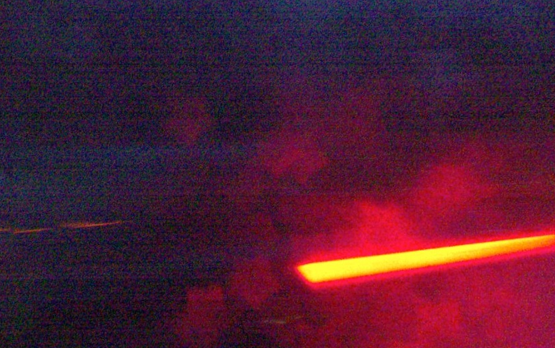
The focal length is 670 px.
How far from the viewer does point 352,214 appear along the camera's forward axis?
3276 mm

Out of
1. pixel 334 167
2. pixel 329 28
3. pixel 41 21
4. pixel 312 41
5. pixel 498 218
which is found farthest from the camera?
pixel 312 41

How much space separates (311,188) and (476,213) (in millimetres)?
1047

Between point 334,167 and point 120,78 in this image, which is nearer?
point 334,167

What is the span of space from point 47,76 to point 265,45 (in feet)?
56.6

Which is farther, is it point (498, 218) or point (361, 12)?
point (361, 12)

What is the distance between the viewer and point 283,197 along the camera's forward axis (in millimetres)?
3474

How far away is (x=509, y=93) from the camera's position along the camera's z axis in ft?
132

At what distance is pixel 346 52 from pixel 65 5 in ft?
90.1

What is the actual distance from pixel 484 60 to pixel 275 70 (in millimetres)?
18622

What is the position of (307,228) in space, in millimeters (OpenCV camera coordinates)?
(129, 244, 3197)

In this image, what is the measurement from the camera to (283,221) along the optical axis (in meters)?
3.47

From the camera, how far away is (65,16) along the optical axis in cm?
3688

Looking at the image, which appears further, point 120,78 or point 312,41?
point 312,41

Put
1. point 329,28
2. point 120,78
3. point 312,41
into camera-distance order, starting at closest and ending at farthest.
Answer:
point 120,78 < point 329,28 < point 312,41

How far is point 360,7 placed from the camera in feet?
185

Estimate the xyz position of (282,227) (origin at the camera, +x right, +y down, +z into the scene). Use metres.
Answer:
(0.01, 0.25, 3.31)

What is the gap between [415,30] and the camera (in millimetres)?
56392

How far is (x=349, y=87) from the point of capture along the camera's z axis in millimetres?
56179

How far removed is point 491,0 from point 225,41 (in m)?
19.6

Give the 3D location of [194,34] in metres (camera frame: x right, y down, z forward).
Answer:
(-3.48, -5.59, 27.34)

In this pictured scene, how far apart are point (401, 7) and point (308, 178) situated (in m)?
57.8

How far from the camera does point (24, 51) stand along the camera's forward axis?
33.8 metres
